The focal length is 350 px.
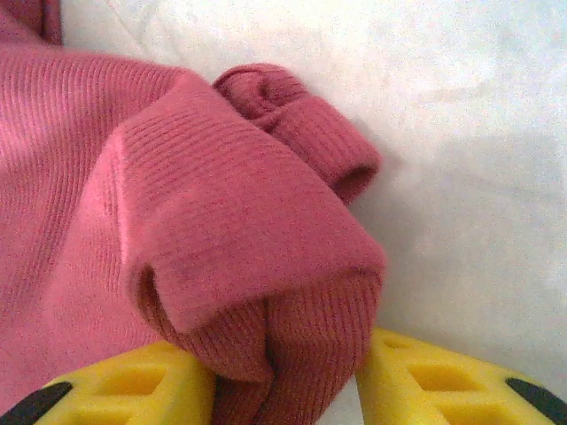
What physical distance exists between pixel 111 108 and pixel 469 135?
8.8 cm

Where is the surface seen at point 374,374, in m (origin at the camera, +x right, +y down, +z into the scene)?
(0.020, 0.034, 0.073)

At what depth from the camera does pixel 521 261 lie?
76mm

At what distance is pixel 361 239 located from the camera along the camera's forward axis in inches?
2.49

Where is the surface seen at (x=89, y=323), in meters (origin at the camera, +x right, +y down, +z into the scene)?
(-0.057, 0.033, 0.103)

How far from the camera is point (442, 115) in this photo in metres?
0.08

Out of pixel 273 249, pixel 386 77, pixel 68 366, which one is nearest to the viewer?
pixel 273 249

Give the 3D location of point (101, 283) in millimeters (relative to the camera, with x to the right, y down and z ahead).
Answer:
(-50, 20, 96)

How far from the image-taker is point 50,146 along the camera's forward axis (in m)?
0.10

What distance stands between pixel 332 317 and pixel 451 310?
0.04 metres

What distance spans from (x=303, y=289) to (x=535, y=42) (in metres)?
0.07

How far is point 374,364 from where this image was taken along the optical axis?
73 millimetres

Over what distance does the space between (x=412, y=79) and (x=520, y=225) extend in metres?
0.04

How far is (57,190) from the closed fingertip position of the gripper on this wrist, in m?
0.08

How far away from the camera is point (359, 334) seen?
67mm

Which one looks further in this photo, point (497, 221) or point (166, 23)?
point (166, 23)

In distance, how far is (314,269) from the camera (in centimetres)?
6.1

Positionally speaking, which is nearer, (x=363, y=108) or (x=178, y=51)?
(x=363, y=108)

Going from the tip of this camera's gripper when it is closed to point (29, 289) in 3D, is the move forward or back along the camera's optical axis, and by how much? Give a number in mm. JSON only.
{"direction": "forward", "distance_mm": 22}

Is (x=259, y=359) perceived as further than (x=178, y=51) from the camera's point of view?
No

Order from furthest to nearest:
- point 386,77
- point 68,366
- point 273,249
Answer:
point 68,366 → point 386,77 → point 273,249

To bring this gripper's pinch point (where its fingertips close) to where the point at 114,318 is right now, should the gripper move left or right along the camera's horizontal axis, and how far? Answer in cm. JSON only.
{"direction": "left", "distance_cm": 4.8}

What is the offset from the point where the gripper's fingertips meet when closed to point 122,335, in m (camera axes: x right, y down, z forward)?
(-0.045, -0.001, 0.004)

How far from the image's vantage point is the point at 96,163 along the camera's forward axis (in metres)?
0.10

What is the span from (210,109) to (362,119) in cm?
4.1

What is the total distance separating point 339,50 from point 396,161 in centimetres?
3.3

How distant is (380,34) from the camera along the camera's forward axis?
8.6 centimetres
